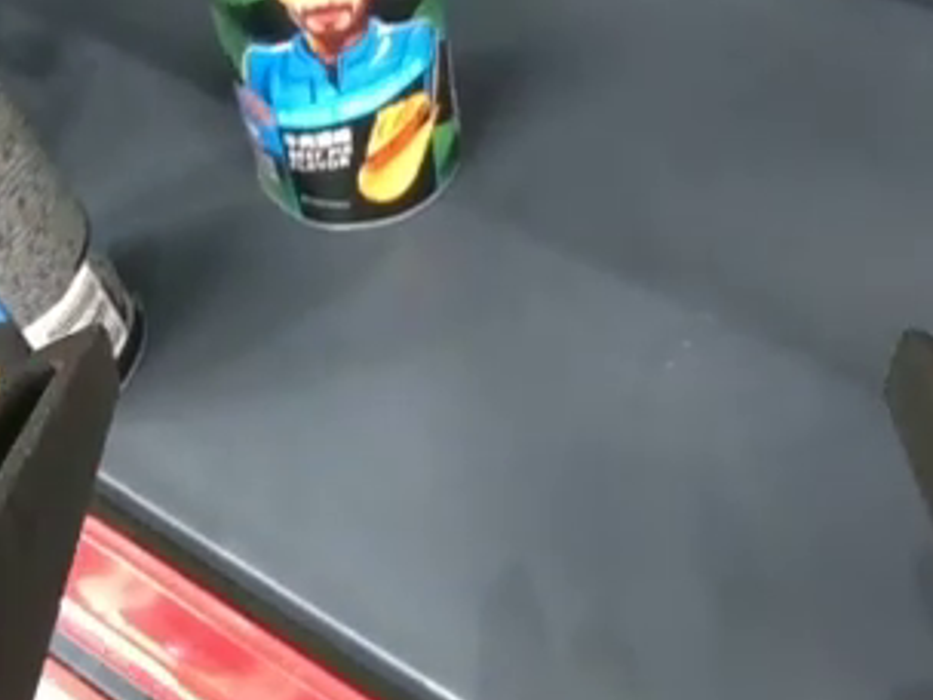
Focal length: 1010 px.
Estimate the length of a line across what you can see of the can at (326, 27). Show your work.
Physical size ≈ 5.9 cm
Endpoints: (223, 43), (444, 10)
Size in pixels = √((444 - 223)² + (43 - 10)²) = 223 px
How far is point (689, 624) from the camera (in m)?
0.218
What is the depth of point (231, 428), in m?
0.254
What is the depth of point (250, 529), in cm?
23.7
